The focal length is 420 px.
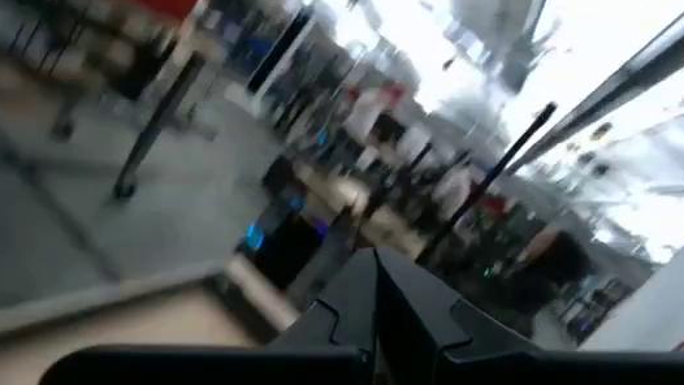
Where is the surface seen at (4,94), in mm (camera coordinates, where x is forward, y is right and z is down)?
(1481, -1228, -357)

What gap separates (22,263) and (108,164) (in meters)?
1.140

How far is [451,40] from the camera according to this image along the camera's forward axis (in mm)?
4819

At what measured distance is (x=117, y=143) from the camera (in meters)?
2.869

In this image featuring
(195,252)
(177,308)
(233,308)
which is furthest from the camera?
(195,252)

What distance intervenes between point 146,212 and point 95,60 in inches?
34.16

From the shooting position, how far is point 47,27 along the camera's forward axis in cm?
192.9

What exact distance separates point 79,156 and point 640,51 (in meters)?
3.213

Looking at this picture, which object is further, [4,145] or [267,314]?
[4,145]

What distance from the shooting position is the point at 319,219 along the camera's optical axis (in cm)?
243.2

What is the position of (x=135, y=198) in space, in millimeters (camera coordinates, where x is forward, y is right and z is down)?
(2433, -1213, 35)

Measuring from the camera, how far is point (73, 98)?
2009mm

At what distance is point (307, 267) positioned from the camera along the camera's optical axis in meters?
2.427

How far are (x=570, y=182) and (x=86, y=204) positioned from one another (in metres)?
4.854

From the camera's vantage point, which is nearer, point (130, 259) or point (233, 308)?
point (233, 308)

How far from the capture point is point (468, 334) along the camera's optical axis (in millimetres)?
62

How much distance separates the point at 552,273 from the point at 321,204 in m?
1.257

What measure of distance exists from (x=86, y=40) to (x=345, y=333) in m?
2.548

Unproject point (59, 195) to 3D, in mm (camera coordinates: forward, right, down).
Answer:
(1993, -1376, 16)

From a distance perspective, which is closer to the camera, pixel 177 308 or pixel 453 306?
pixel 453 306

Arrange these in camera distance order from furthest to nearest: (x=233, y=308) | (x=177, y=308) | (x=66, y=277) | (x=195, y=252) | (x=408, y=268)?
(x=195, y=252) → (x=66, y=277) → (x=233, y=308) → (x=177, y=308) → (x=408, y=268)

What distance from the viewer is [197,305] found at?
28.55 inches

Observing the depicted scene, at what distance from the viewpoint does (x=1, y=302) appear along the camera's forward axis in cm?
135.0
